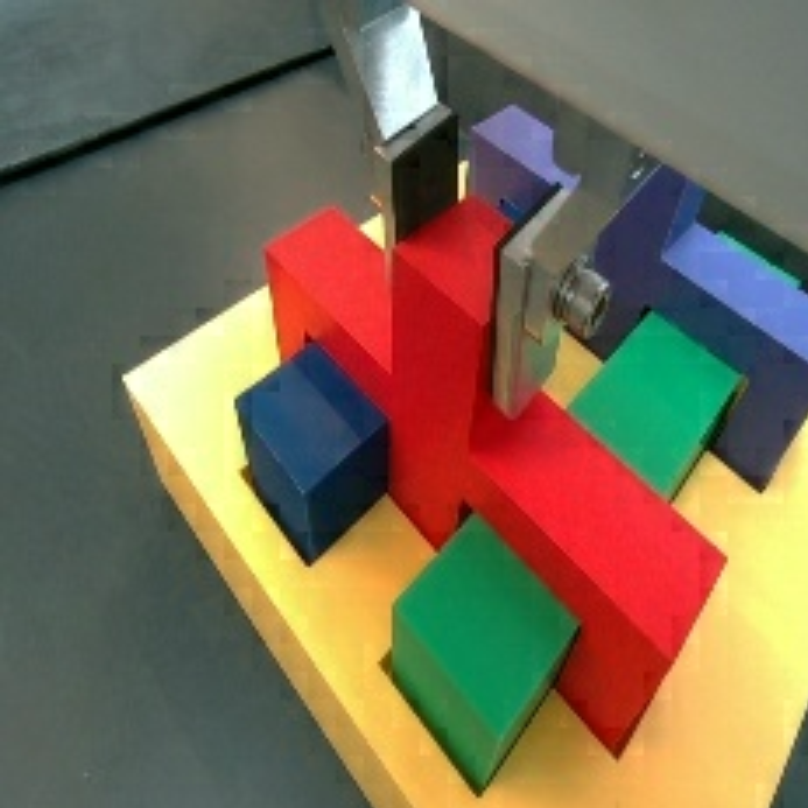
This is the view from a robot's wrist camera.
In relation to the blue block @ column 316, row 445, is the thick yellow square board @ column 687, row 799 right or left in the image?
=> Right.
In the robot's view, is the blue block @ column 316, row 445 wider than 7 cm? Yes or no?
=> No.
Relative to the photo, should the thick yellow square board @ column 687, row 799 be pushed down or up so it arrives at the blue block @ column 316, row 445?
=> Up.
